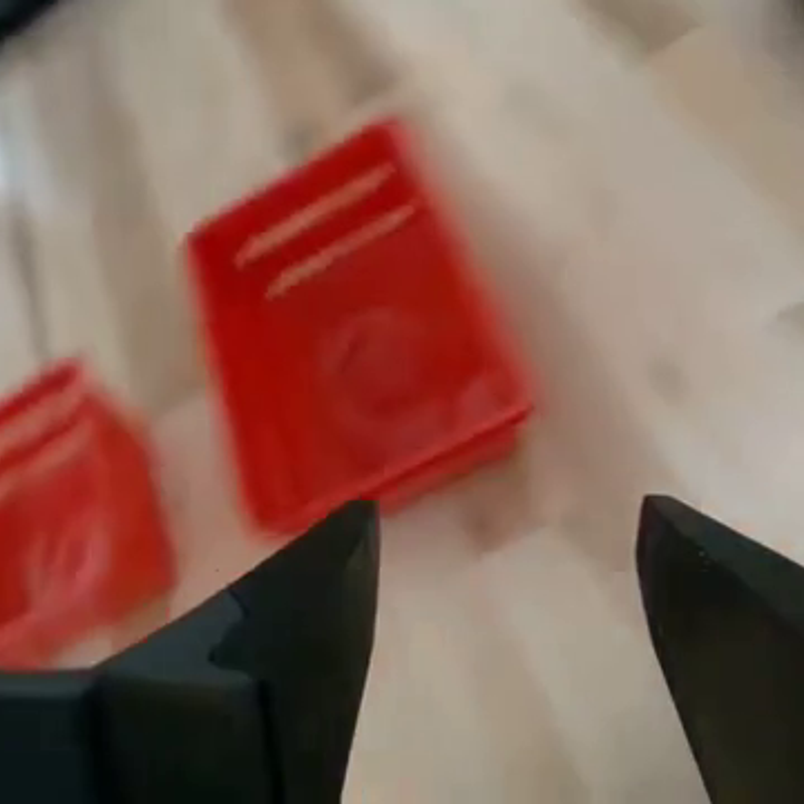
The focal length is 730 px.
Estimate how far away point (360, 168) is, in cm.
32.0
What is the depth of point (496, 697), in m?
0.272
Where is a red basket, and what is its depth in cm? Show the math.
Position in the image: (360, 356)
Endpoints: (222, 388), (470, 275)
Apparent span = √((470 − 222)² + (388 − 275)²) = 273 px
True span ≈ 12.1 cm
Depth = focal length × true span / apparent span = 730 × 12.1 / 273 = 32.4 cm
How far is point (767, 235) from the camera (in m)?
0.298
